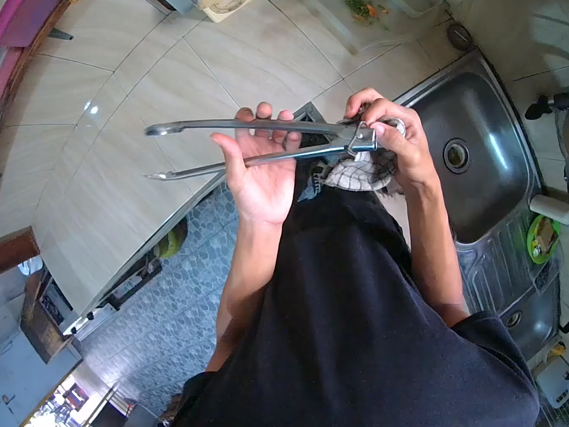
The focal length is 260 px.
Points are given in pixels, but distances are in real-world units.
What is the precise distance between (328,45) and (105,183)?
2.639 feet

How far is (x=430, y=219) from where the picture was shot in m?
0.305

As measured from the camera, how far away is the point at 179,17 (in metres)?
0.564

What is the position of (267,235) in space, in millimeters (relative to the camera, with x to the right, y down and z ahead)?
(-21, 27, 320)

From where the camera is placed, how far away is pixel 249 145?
0.970 feet

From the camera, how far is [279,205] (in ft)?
1.008

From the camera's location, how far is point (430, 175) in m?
0.268

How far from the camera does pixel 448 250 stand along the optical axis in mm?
316

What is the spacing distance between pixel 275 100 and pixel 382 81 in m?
0.269

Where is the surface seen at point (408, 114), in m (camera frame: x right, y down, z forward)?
(0.131, -0.106, 0.238)

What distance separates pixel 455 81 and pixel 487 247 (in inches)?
19.86

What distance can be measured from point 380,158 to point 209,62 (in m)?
0.547

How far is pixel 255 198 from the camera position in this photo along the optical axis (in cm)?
28.6

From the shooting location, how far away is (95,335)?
2.248 meters

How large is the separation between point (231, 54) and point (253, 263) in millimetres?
546

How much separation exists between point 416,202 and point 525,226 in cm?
67.8

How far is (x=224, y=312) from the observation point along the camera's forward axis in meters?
0.384

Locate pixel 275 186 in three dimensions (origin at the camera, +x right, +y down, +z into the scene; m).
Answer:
(-0.011, -0.031, 0.303)
